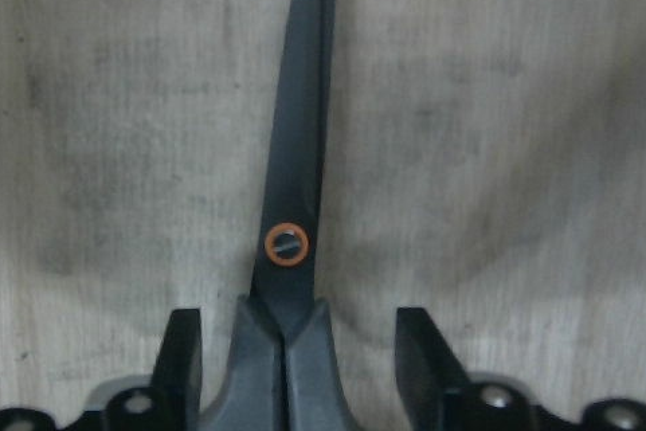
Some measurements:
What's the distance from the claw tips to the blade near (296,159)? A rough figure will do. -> Distance from the claw tips to the blade near (296,159) is estimated at 6 cm.
